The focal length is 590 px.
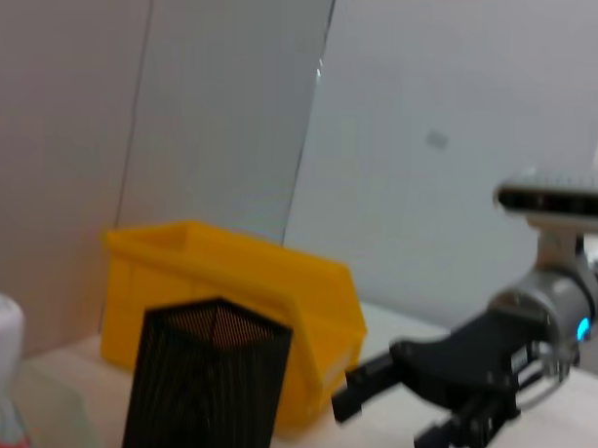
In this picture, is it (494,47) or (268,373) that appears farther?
(494,47)

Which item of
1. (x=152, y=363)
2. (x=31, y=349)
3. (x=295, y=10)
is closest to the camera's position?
(x=152, y=363)

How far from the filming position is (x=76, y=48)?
18.67 inches

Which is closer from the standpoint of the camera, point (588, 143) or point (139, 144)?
point (139, 144)

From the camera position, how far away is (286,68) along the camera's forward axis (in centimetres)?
80.4

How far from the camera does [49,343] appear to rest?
0.529 m

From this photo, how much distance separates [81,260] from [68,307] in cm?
4.4

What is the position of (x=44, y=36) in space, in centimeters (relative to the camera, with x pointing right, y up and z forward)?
(-19.0, 14.0, 44.5)

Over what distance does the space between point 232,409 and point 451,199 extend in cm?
57.8

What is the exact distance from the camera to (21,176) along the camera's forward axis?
45.8 cm

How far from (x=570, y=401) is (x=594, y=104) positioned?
384 millimetres

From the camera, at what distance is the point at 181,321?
40.6 cm

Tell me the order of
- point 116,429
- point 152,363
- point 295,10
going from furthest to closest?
point 295,10, point 116,429, point 152,363

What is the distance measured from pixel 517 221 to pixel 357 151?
9.68 inches

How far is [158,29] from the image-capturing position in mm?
554

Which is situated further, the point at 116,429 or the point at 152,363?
the point at 116,429

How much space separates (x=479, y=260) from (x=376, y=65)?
31.9cm

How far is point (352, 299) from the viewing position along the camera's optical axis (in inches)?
22.29

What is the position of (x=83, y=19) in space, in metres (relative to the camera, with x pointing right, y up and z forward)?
(-0.171, 0.162, 0.473)

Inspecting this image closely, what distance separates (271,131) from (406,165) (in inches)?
8.15

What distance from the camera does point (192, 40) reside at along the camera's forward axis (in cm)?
60.4

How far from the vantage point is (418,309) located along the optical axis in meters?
0.886

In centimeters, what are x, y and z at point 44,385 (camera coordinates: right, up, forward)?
(-16.0, -10.2, 37.3)
